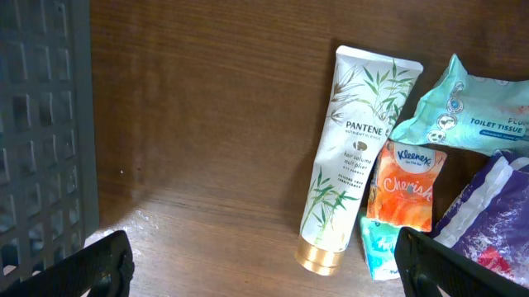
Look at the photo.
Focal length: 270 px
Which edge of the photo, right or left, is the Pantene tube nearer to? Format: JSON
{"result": "right"}
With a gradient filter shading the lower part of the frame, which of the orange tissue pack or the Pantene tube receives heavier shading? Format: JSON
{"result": "the orange tissue pack"}
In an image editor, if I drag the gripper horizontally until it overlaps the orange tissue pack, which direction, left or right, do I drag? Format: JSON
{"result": "right"}
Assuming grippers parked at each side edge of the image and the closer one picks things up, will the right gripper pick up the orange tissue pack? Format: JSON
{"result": "yes"}
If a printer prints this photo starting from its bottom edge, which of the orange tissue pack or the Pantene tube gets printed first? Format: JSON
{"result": "the orange tissue pack"}
